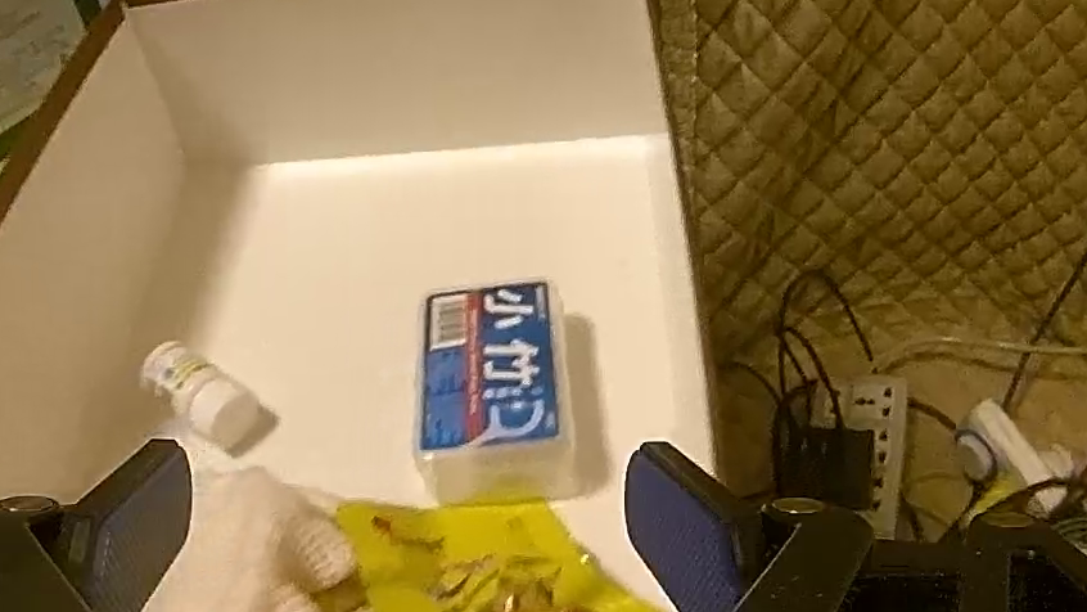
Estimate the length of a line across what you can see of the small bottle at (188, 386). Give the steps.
Physical size ~ 5.2 cm
Edge pixels: (148, 357), (251, 431)
Apparent size = sqrt((251 - 148)**2 + (431 - 357)**2) = 127 px
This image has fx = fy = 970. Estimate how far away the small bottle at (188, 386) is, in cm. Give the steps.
Depth = focal length * physical size / apparent size = 970 * 5.2 / 127 = 39.7 cm
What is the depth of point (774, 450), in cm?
65.3
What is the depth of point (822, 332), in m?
0.733
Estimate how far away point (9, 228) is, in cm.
34.8
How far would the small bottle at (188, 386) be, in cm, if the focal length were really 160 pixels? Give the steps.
Depth = focal length * physical size / apparent size = 160 * 5.2 / 127 = 6.6 cm
